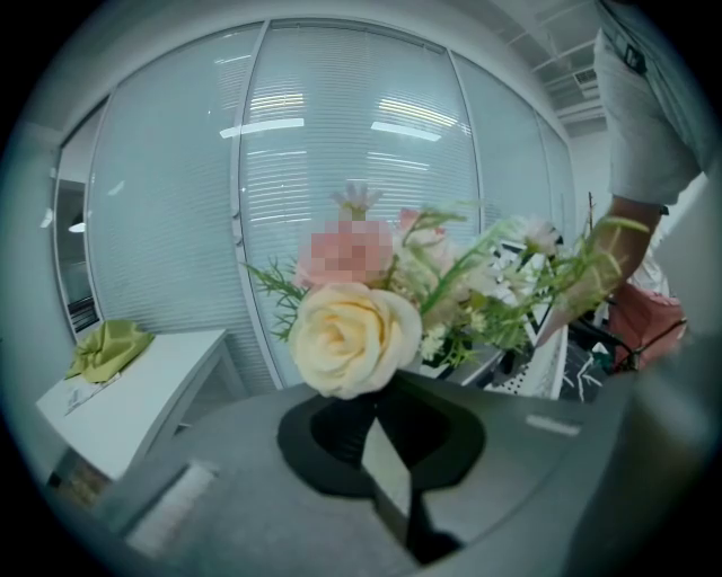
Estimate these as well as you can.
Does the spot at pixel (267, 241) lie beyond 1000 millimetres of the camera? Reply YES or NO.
NO.
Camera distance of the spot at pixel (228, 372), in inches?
Depth: 20.4 inches.
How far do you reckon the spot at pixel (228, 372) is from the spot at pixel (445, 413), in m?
roughly 0.793 metres
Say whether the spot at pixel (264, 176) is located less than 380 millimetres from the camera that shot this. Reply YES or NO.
NO.
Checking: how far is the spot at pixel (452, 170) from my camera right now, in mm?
Roughly 685 millimetres.
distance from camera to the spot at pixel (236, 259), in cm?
The camera is 52.7 centimetres from the spot at pixel (236, 259).
